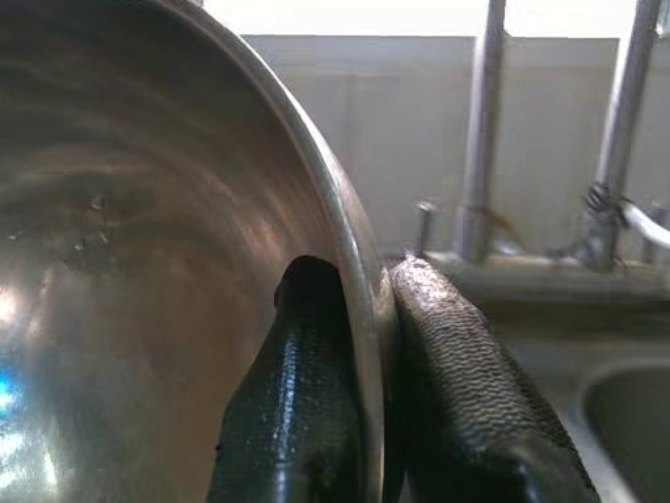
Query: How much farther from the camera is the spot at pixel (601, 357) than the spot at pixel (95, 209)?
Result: About 10.7 inches
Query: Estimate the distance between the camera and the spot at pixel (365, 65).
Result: About 19.1 inches
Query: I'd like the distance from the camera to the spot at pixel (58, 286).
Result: About 5.4 inches
